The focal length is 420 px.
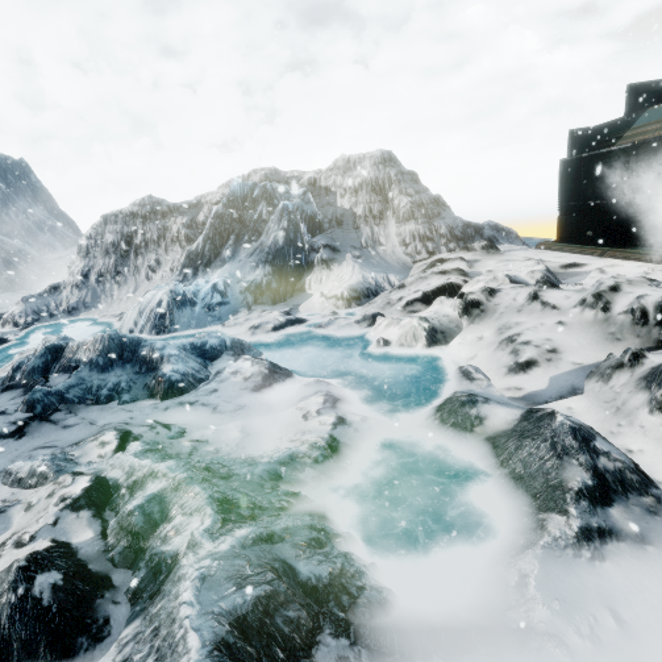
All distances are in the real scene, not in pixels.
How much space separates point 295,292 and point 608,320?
1070cm

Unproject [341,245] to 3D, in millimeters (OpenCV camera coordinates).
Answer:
(379, -3612, 17853)

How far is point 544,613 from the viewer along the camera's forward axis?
323 centimetres

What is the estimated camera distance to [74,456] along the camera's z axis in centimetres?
554

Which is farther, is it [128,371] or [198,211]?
[198,211]

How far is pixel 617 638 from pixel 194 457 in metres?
4.58

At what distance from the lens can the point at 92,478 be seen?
15.3 ft

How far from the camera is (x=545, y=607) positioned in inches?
129

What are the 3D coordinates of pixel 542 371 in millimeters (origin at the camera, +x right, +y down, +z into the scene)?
(3231, 627, 6765)

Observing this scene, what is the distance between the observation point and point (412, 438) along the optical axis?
590cm

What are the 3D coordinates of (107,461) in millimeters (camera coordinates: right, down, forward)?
(-2907, 1684, 5231)

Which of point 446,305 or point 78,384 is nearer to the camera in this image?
point 78,384

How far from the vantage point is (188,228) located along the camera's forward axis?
2125cm

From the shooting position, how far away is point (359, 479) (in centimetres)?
516

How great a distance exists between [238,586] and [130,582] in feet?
3.75

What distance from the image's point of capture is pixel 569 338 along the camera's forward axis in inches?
287

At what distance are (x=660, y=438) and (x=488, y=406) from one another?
1.77m

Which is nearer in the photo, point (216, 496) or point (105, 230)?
point (216, 496)

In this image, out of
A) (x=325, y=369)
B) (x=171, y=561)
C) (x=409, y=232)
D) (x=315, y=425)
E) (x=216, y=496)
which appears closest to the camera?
(x=171, y=561)

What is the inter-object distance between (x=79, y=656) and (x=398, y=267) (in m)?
15.2

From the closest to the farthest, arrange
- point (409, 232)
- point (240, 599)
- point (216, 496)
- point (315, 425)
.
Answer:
1. point (240, 599)
2. point (216, 496)
3. point (315, 425)
4. point (409, 232)

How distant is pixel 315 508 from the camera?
4511 mm

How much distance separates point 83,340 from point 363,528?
24.0 feet
